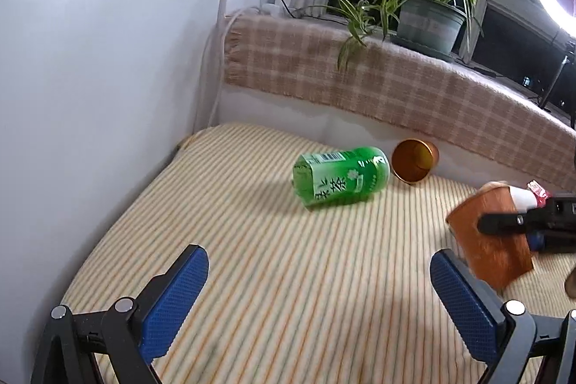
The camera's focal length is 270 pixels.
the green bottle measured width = 2 inches.
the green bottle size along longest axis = 5 inches.
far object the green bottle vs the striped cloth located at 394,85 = The striped cloth.
